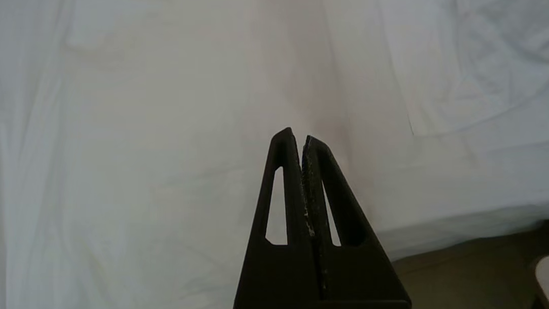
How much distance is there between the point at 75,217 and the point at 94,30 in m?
0.191

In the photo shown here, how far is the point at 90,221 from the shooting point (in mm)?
302

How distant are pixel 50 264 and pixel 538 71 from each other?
49.4cm

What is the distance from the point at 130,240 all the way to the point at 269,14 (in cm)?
23.4

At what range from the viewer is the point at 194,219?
0.914 ft

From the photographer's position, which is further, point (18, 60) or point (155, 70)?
point (18, 60)

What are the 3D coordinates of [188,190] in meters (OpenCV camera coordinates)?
(-0.073, 0.031, 0.279)

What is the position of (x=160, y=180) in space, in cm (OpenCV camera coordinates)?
(-9.9, 2.2, 28.3)

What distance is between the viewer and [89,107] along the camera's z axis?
0.320 metres

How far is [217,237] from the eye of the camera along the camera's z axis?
278 millimetres

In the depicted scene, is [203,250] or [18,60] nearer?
[203,250]

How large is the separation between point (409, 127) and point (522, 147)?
3.93 inches

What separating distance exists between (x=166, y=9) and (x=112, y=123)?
4.66 inches

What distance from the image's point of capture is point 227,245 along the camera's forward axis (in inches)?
10.93

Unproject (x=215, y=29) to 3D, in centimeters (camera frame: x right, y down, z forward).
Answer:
(-5.1, -11.0, 28.8)

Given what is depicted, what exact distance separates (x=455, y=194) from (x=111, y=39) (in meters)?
0.368

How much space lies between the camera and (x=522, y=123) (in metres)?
0.294

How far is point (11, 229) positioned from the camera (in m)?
0.358

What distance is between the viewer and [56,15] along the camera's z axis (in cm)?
41.5

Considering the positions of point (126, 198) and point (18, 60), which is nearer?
point (126, 198)

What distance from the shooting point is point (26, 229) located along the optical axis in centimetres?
35.0
